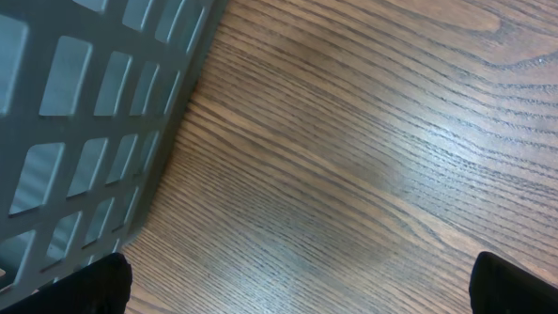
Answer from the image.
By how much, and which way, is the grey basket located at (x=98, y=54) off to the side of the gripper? Left: 78 mm.
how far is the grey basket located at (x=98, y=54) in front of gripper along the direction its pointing 58 mm.
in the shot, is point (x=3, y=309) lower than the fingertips Yes.
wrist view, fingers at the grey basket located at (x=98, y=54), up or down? Up.
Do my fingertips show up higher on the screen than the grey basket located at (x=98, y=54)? No.
